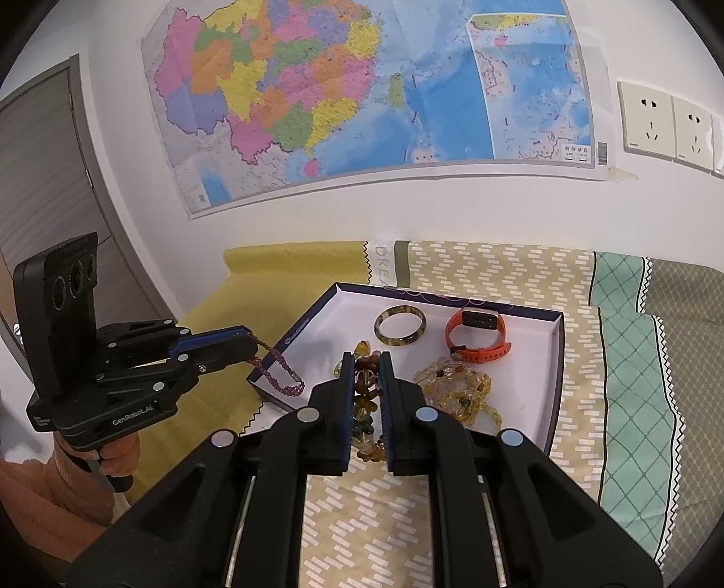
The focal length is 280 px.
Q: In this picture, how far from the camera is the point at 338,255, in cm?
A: Close to 46.8 cm.
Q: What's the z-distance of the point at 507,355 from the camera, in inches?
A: Estimated at 9.9 in.
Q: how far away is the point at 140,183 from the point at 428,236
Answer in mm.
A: My estimate is 1079 mm.
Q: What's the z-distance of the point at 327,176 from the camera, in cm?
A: Somewhere near 41.2 cm.
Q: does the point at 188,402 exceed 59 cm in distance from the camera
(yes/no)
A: No.
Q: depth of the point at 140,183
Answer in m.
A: The camera is 0.754 m from the point at 140,183.
